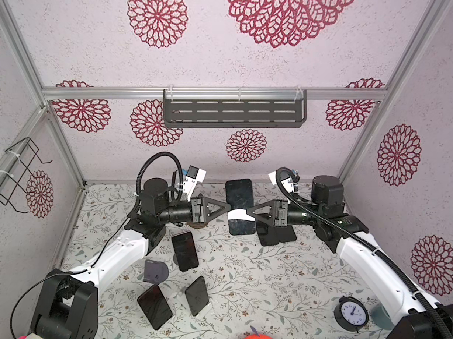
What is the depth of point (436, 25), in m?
0.777
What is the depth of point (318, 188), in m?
0.617
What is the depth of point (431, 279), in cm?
80.8
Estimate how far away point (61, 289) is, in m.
0.490
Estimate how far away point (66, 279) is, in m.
0.476
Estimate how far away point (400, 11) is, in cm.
78.3
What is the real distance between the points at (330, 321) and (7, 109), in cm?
116.2
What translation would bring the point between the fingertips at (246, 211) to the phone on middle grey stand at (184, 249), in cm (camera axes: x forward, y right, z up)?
18.6, -17.1, -12.9
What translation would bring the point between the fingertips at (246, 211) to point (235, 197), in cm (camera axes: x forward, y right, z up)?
0.5, -2.8, 3.8
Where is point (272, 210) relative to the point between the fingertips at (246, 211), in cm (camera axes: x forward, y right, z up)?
-3.4, 5.9, 0.3
